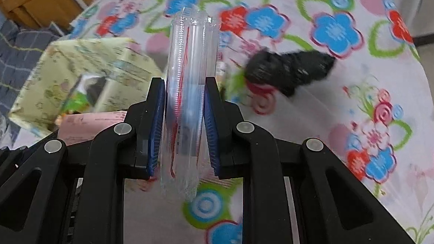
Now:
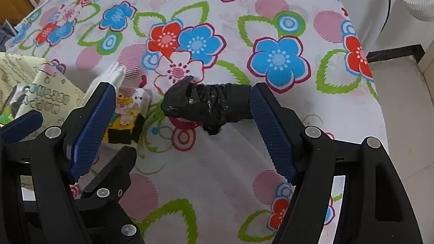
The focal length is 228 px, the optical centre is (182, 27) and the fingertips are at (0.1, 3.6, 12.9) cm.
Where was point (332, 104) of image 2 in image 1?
[384, 66]
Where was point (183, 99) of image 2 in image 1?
[264, 66]
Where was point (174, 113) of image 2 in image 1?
[257, 78]
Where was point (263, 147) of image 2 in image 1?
[332, 104]
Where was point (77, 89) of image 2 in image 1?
[157, 68]
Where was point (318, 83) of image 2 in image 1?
[370, 50]
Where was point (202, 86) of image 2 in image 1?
[278, 55]
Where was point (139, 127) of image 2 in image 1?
[222, 96]
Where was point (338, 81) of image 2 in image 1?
[386, 46]
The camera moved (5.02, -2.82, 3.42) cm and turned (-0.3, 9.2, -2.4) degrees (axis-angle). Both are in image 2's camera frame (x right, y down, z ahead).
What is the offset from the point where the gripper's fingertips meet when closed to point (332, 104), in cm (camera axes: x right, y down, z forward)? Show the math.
Match in image 1: (384, 66)
Lens distortion: large, but it has little effect on this depth
Corrected for the turn = (384, 66) rotated by (0.3, -9.2, 2.4) degrees = (325, 67)
Parallax in y = 67 − 104 = -37 px
Pixels from centre = 67 − 27 = 40 px
Depth = (focal length × move down − pixels from centre × move ahead) ÷ parallax = (228 × (-2.82) − 40 × 3.42) ÷ (-37) = (-642.96 − 136.8) ÷ (-37) = -779.76 ÷ (-37) = 21.1 cm
Right of the camera ≈ 17.5 cm
Down from the camera ≈ 9.0 cm
From the fingertips = (right, down, depth) − fingertips = (17.5, 9.0, 21.1) − (0.1, 3.6, 12.9) = (17.4, 5.4, 8.2) cm
Would the fingertips close on that exact spot? no
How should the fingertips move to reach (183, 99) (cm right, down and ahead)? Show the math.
Match in image 1: (264, 66)
Lens distortion: too large to triangulate
Depth by eye ≈ 22.1 cm
Right of the camera ≈ 0.1 cm
Down from the camera ≈ 7.3 cm
From the fingertips = (right, down, depth) − fingertips = (0.1, 7.3, 22.1) − (0.1, 3.6, 12.9) = (0.0, 3.7, 9.2) cm
Would the fingertips close on that exact spot? no
